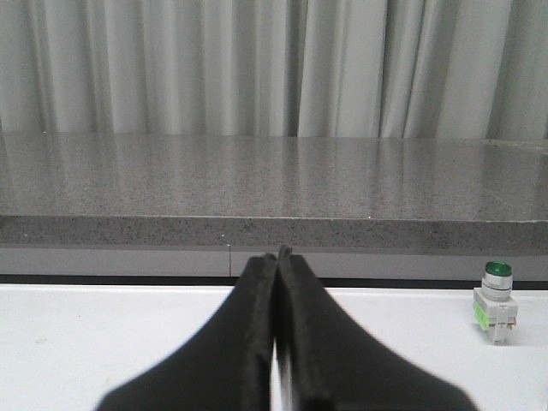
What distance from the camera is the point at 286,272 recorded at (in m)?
0.108

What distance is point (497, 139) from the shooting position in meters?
1.188

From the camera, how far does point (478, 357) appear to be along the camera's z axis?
419 millimetres

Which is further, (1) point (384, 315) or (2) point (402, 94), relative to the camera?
(2) point (402, 94)

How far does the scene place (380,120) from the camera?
1.141m

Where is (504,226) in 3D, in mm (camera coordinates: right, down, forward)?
(279, 48, 513)

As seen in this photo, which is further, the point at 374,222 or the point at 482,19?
the point at 482,19

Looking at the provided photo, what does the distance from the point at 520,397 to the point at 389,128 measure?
842 millimetres

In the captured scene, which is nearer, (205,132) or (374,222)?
(374,222)

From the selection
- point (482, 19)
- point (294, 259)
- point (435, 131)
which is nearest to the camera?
point (294, 259)

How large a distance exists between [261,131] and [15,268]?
0.734 m

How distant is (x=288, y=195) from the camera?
611 mm

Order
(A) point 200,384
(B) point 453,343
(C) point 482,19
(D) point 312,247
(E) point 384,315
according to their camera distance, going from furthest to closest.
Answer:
(C) point 482,19
(D) point 312,247
(E) point 384,315
(B) point 453,343
(A) point 200,384

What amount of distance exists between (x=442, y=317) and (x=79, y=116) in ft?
3.449

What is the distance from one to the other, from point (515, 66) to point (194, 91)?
34.43 inches

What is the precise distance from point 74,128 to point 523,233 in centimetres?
109.0

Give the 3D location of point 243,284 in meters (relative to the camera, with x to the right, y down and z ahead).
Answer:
(-0.007, 0.024, 0.101)

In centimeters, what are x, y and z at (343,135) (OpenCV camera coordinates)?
(18.8, -13.8, 114.2)

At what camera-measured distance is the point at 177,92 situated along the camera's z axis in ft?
3.658

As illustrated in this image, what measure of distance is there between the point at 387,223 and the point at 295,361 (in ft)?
1.511

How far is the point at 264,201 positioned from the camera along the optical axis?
0.584 metres

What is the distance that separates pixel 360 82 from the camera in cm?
109.4

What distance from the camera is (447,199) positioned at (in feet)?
1.968
